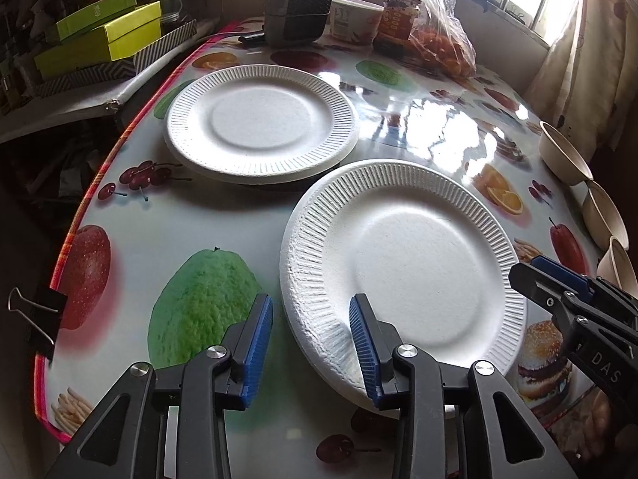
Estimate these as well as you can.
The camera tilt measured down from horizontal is 59°.
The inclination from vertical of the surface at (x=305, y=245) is 67°.
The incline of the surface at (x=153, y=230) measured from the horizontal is 0°.
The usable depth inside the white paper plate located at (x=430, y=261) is 1.6 cm.
